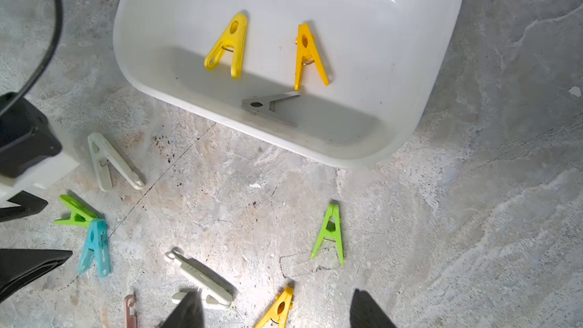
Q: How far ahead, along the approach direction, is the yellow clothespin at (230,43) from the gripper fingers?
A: 21.3 cm
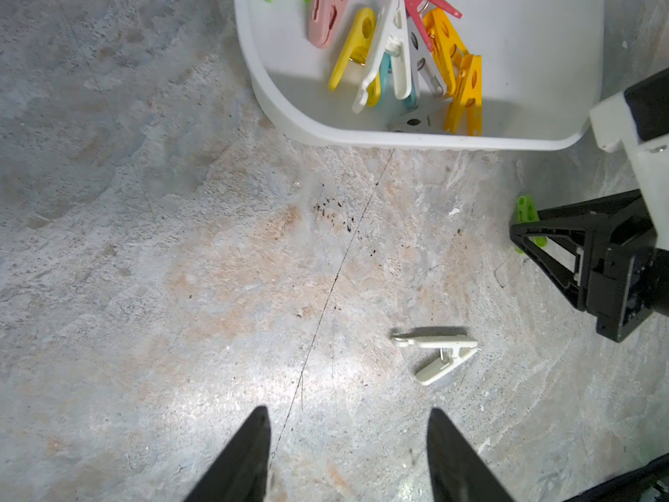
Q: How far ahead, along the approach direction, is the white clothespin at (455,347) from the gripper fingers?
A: 12.7 cm
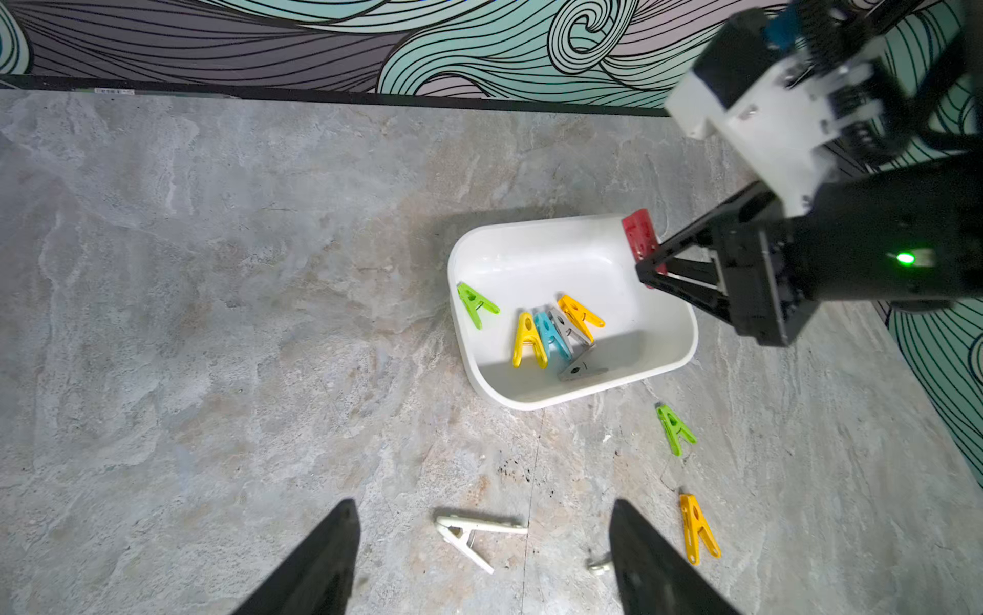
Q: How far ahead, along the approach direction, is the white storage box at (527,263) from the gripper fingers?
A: 31.4 cm
